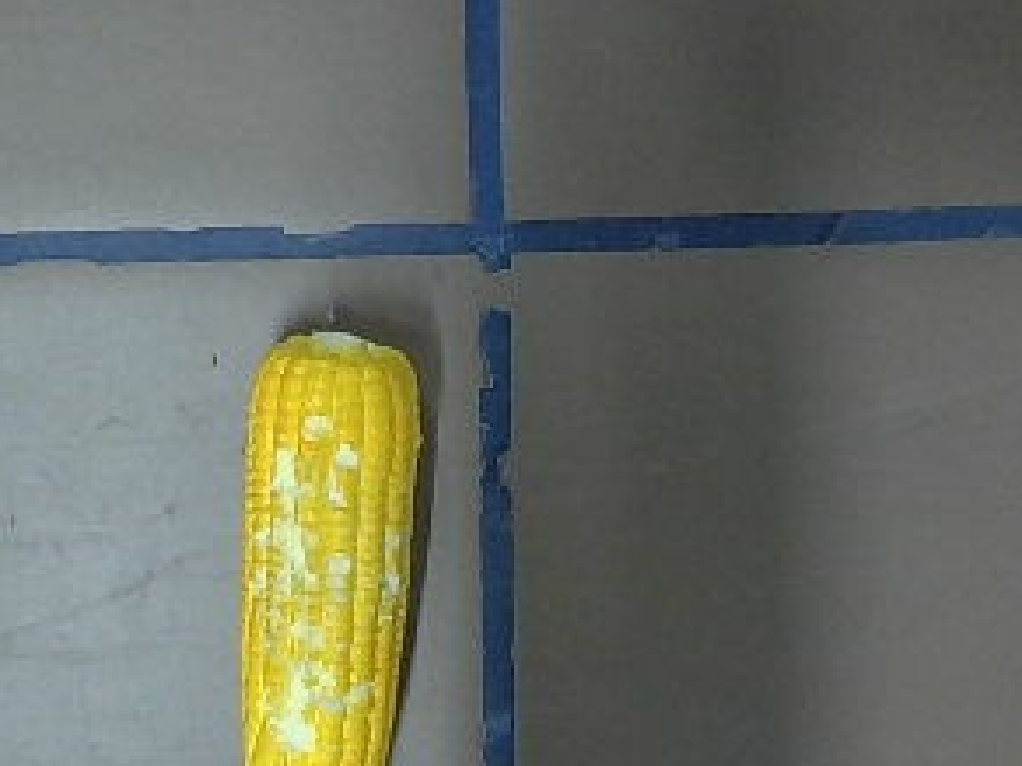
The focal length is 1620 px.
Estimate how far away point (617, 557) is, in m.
0.50
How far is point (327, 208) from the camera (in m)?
0.48
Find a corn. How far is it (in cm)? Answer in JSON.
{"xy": [337, 396], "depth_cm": 44.9}
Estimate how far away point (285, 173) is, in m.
0.48
